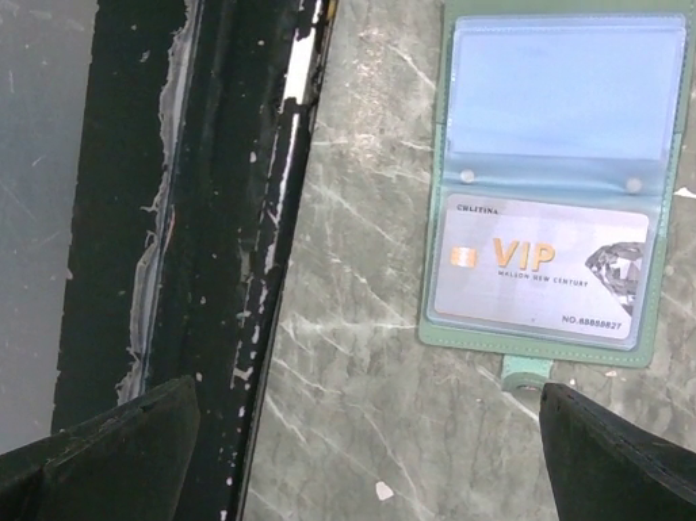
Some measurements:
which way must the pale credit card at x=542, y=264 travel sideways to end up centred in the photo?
left
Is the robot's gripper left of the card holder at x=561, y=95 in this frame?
yes
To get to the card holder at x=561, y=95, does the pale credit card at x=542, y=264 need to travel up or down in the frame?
up
